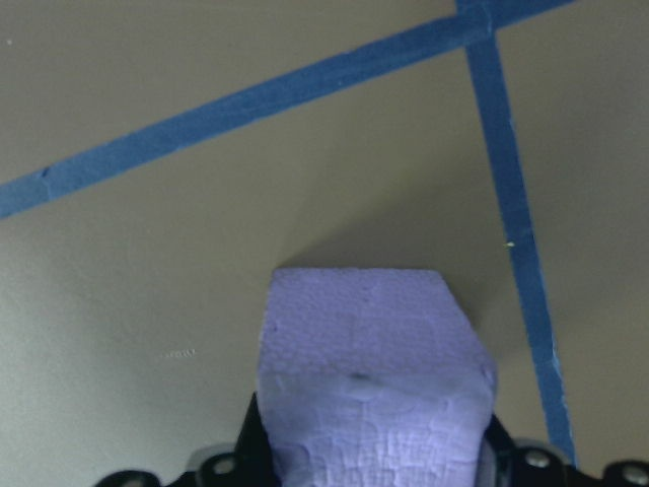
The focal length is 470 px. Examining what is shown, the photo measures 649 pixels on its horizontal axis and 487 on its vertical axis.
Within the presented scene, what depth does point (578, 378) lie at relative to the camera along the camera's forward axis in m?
0.193

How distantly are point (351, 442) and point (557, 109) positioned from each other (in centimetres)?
12.2

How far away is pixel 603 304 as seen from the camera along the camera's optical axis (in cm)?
18.1

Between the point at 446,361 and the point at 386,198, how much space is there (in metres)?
0.063

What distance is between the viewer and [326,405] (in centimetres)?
11.5

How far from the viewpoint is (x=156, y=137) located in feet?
0.487

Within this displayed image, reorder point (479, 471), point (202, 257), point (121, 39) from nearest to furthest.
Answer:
point (479, 471)
point (121, 39)
point (202, 257)

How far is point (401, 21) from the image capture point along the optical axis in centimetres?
14.1

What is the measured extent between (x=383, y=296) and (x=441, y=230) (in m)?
0.035

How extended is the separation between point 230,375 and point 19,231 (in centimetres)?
9.0

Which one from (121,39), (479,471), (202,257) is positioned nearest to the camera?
(479,471)

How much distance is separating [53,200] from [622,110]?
0.190 metres

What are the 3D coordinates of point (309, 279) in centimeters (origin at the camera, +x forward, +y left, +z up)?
(15.9, 0.7, -1.3)

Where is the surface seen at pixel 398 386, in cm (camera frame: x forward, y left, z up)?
(11.4, -1.6, -3.5)

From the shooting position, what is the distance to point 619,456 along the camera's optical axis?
0.210m

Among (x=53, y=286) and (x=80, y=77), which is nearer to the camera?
(x=80, y=77)

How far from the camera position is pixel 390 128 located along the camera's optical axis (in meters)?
0.152

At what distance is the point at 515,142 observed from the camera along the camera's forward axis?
0.514 ft

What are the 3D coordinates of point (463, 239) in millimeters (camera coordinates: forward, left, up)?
(168, -48, 0)

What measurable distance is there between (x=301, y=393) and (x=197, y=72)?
99mm

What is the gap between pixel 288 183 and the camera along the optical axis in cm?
15.7

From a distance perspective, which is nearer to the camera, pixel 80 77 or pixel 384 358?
pixel 384 358
